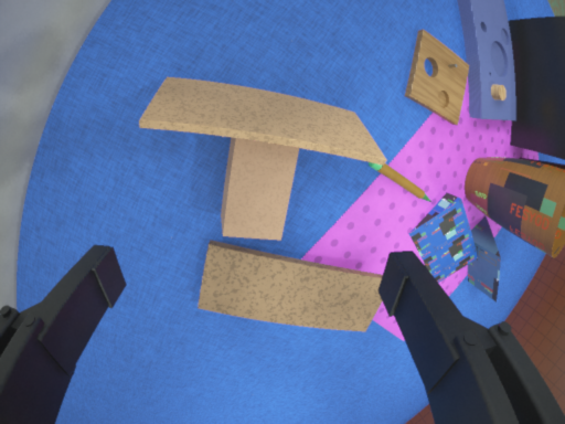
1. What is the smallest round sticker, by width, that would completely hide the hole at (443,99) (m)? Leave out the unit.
0.020
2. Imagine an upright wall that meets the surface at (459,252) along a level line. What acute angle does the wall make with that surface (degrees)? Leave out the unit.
71
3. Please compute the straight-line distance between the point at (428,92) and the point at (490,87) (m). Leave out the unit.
0.113
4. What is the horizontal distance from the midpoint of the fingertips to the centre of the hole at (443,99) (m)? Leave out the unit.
0.250
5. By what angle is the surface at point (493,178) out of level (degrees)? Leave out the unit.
82
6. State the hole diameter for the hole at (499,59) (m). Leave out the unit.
0.052
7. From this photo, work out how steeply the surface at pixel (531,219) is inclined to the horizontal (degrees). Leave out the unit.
89
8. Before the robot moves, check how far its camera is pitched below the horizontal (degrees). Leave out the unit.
65
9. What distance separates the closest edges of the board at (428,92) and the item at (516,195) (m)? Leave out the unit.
0.067
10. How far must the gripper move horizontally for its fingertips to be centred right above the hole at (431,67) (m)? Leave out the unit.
0.245
